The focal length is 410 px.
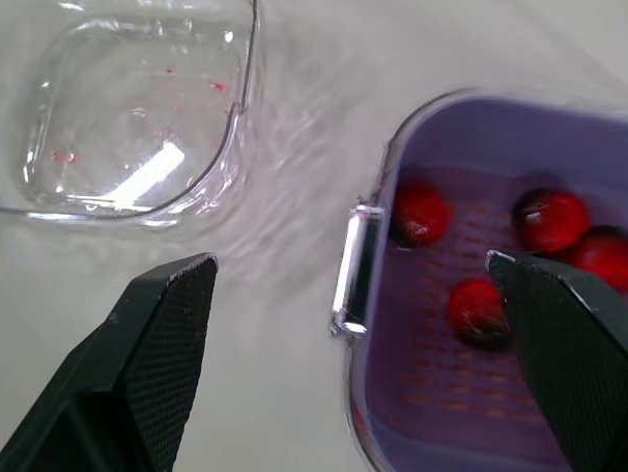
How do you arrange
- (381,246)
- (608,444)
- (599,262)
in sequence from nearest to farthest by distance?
(608,444)
(381,246)
(599,262)

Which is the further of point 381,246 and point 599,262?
point 599,262

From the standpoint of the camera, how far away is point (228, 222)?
8.49 inches

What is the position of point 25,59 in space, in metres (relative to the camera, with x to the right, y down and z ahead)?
(-0.167, -0.102, 0.233)

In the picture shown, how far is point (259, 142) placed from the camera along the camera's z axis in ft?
0.732

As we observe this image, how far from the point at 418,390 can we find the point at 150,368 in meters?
0.150

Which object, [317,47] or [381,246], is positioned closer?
[381,246]

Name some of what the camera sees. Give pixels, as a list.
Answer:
- purple colander (474, 127)

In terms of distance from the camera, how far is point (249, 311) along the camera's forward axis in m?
0.207

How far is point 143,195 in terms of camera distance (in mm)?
218

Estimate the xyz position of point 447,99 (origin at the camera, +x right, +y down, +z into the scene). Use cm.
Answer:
(4.7, -4.9, 14.3)

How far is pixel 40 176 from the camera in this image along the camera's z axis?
0.722 ft

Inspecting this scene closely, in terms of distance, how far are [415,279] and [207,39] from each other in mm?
176

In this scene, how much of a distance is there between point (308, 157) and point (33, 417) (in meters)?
0.184

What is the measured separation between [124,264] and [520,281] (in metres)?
0.190

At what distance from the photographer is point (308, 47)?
0.233 metres

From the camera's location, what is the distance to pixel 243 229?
0.706 feet

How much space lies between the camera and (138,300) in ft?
0.229
